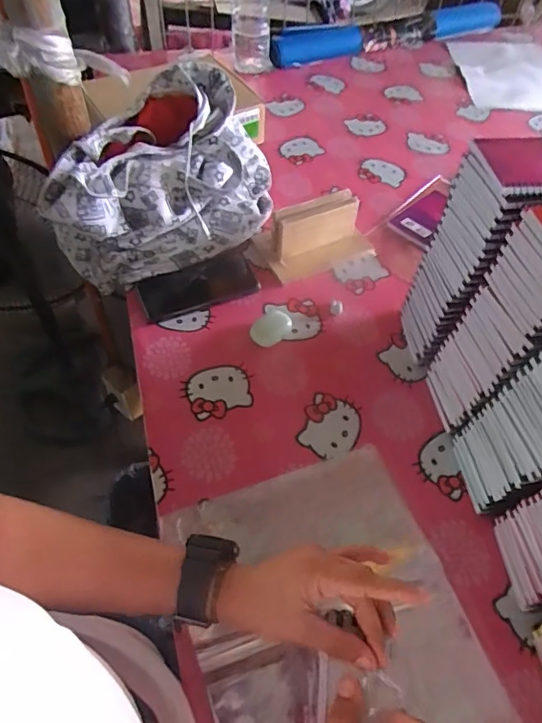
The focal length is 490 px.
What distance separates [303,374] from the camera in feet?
2.071

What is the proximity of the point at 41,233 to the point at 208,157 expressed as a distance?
1024mm

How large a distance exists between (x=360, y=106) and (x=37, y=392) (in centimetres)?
118.3

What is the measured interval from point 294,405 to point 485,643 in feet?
1.040

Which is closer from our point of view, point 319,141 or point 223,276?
point 223,276

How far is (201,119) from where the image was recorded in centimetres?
69.1

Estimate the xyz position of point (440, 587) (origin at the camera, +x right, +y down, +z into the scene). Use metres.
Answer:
(0.171, 0.229, 0.481)

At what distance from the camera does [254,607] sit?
0.334 m

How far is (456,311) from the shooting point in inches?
21.79

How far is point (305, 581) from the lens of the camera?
32.9 centimetres

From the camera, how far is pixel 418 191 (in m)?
0.864

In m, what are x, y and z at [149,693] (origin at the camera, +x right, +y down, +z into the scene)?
(-0.090, 0.245, 0.347)

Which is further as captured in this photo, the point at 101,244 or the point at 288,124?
the point at 288,124

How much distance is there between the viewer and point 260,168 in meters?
0.759

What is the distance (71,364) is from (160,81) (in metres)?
1.012

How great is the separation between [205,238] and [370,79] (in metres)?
0.630

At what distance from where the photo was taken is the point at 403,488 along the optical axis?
54.2cm

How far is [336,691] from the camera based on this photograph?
31.1cm

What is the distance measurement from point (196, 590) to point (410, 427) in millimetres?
343

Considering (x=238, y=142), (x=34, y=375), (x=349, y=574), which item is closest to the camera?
(x=349, y=574)

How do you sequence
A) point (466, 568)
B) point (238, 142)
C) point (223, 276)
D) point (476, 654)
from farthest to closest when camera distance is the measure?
point (223, 276)
point (238, 142)
point (466, 568)
point (476, 654)

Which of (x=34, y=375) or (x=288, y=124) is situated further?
(x=34, y=375)

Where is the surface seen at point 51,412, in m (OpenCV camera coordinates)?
(-0.655, 0.155, 1.458)
